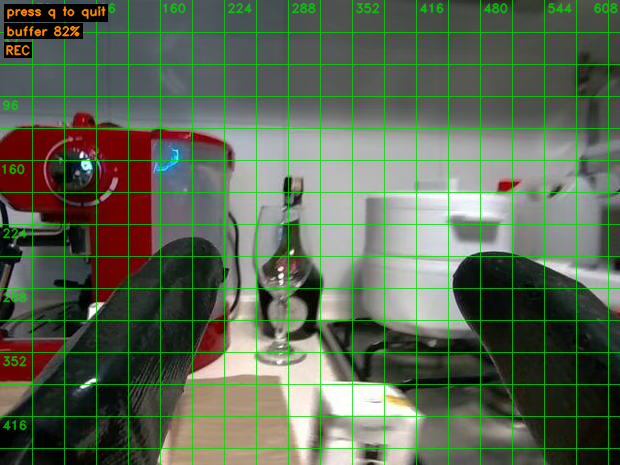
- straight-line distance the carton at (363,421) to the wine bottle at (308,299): 373 mm
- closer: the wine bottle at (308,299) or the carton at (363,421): the carton
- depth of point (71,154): 403 mm
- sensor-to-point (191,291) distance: 81 mm
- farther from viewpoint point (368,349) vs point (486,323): point (368,349)
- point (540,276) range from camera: 76 mm
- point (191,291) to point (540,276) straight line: 70 mm
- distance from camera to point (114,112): 620 mm
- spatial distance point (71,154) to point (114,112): 250 mm
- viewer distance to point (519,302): 77 mm
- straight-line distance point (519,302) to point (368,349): 384 mm
